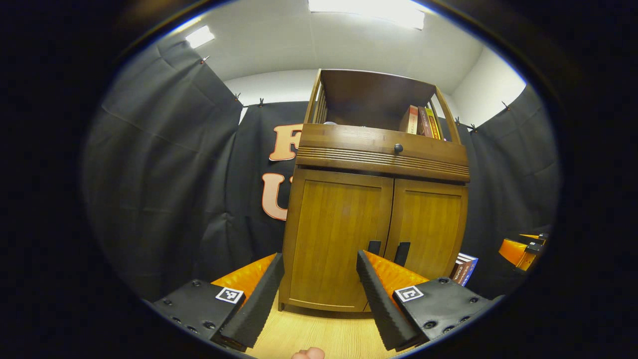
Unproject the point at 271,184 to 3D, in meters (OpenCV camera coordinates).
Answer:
(-0.321, 0.014, 1.049)

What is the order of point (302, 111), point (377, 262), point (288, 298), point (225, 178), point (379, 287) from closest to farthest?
point (379, 287)
point (377, 262)
point (288, 298)
point (225, 178)
point (302, 111)

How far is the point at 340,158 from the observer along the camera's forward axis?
448 millimetres

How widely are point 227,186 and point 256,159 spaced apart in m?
0.325

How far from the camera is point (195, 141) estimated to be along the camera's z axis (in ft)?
2.434

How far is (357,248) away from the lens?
0.407 metres

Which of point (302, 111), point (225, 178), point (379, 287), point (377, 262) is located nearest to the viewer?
point (379, 287)

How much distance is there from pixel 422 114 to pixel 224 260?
1585 millimetres

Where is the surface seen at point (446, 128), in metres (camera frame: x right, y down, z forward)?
(1.071, -0.508, 0.939)

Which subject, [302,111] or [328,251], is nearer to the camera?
[328,251]

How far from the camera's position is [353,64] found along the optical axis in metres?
1.681

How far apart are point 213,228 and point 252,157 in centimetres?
66.7

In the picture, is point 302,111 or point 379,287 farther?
point 302,111

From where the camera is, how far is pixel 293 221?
450 mm

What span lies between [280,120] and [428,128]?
104.8cm

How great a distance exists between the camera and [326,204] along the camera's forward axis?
44.8 centimetres

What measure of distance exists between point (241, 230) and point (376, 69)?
9.242ft

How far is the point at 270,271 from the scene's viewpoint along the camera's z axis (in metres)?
0.110

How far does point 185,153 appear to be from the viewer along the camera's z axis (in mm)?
670

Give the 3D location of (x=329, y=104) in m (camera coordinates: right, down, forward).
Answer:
(0.069, -0.576, 0.932)

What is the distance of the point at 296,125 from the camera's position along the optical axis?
1120mm

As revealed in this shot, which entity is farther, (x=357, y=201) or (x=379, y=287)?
(x=357, y=201)

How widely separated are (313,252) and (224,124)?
1168 mm
